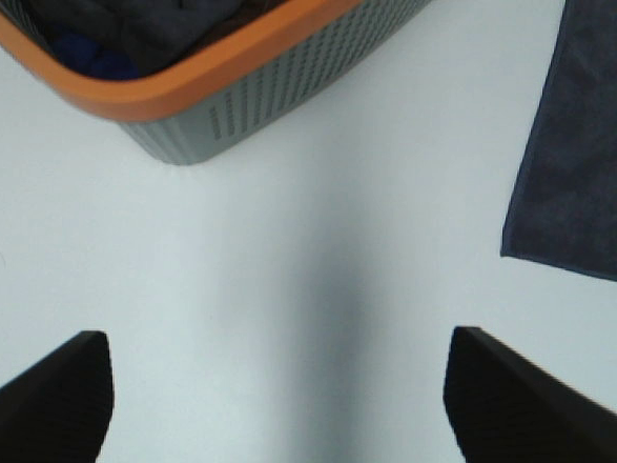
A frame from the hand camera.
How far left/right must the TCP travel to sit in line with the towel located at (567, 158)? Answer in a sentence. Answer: To line the gripper up with the towel located at (567, 158), it needs to move 9.3 inches right.
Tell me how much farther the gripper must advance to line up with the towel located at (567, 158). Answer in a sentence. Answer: In the gripper's forward direction, the gap from the tips to the towel located at (567, 158) measures 12.1 inches.
